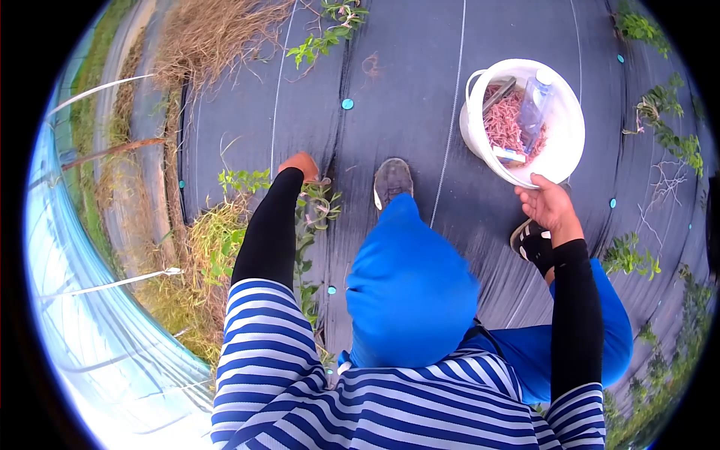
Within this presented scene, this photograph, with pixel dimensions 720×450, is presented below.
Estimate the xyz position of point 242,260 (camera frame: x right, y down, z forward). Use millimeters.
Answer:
(-179, 42, 273)

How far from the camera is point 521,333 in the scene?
35.9cm

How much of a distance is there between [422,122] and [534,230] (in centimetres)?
41.6

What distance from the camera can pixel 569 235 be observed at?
27.8 centimetres

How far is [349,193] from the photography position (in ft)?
2.07

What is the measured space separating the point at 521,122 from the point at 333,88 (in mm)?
474

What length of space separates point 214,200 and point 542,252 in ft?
3.39

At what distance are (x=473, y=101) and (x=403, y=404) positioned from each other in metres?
0.45

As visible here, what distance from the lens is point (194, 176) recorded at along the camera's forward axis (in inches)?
26.24

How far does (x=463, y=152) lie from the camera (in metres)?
0.56

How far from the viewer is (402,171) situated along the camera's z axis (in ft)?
1.86

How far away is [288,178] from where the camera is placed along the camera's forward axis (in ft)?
1.30

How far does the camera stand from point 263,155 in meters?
0.61

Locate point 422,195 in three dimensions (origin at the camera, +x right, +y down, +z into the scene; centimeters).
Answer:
(13.0, -9.4, 62.4)

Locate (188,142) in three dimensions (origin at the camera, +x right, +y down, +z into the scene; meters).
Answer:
(-0.734, -0.340, 0.633)

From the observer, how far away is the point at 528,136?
40.0cm

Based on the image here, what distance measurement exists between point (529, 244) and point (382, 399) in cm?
54.7

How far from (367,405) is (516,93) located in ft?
2.10
